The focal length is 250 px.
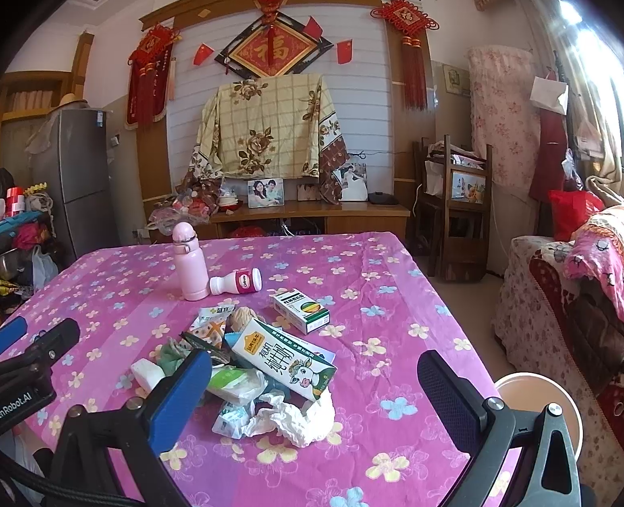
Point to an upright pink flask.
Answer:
(190, 263)

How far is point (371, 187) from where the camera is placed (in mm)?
1779

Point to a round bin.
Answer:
[542,400]

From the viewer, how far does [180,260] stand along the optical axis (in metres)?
0.46

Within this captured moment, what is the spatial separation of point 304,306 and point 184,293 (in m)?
0.28

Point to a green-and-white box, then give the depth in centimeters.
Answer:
(302, 310), 40.7 centimeters

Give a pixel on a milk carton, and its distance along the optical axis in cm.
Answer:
(284, 362), 25.8 cm

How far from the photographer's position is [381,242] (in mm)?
785

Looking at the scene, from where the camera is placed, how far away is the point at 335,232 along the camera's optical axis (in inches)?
61.82

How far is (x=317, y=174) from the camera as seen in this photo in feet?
4.94

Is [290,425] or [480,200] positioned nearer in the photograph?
[290,425]

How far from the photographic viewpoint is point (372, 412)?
241mm

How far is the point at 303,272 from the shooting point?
609mm

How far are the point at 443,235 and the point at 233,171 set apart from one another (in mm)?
1471

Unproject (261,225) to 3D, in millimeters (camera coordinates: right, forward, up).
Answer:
(-349, 1674, 195)

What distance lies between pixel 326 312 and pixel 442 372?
0.33m

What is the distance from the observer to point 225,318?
0.38 meters

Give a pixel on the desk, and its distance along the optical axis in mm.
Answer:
(389, 275), 575 mm

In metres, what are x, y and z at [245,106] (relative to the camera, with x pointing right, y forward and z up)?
(-0.452, 1.458, 1.032)

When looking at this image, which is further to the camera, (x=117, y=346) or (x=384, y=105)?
(x=384, y=105)

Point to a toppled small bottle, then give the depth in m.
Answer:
(238, 281), 0.497 m

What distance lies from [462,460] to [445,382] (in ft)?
0.71

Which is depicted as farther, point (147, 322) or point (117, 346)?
point (147, 322)
